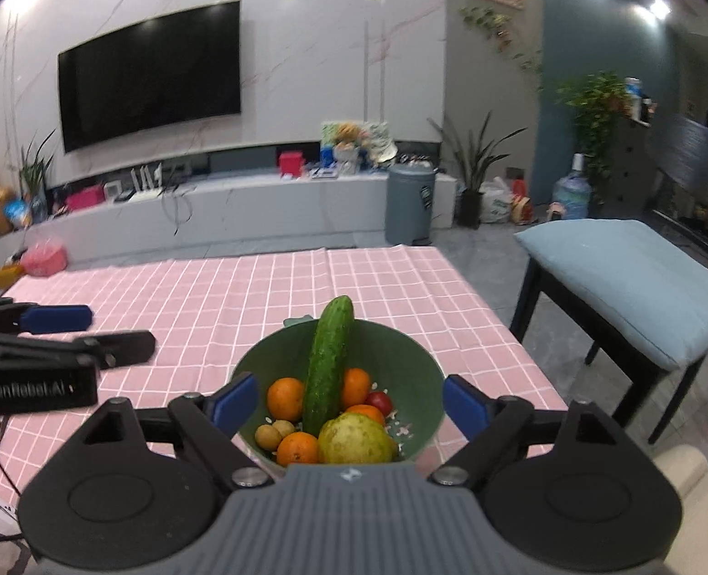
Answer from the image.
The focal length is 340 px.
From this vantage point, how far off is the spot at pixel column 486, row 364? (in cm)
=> 42.0
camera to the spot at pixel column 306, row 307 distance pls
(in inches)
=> 21.2
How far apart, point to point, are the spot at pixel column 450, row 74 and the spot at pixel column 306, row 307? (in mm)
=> 1930
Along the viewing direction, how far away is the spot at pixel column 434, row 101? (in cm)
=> 183.1
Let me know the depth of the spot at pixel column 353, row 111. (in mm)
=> 1813
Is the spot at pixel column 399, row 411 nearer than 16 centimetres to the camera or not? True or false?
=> false
